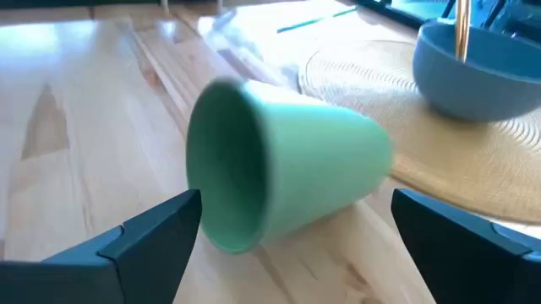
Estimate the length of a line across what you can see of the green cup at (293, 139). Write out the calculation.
Physical size ≈ 10.9 cm
Edge pixels: (189, 182), (357, 113)
Size in pixels = √((357 - 189)² + (182 - 113)²) = 182 px
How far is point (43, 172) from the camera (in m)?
0.198
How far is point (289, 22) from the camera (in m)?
0.485
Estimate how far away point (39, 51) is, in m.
0.318
